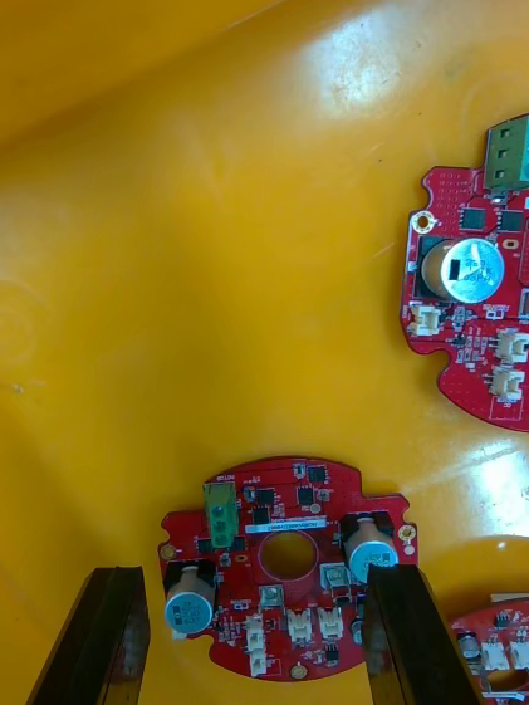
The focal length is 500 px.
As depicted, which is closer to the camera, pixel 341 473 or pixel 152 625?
pixel 341 473

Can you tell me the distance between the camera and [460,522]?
0.180 m

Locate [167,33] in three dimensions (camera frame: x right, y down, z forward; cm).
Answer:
(-2.4, -8.0, 12.2)

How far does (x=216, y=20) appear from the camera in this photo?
4.78 inches

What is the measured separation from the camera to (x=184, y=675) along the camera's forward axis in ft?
0.682

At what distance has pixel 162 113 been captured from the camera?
0.130 metres

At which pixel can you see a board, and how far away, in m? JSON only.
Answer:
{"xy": [283, 567], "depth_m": 0.180}

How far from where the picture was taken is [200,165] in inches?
5.31

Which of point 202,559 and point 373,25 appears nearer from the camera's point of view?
point 373,25

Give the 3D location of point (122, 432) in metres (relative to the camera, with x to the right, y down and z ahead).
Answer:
(-0.047, 0.027, 0.164)

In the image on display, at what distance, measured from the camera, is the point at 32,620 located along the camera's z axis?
0.192m

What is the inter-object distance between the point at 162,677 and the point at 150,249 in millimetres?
181

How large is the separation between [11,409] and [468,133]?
0.161 metres

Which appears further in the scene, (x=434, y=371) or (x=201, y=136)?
(x=434, y=371)

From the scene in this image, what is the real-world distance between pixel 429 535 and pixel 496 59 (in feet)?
0.505

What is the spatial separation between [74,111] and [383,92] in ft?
0.269

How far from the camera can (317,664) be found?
0.185 metres

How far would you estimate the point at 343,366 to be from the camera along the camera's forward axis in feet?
0.514
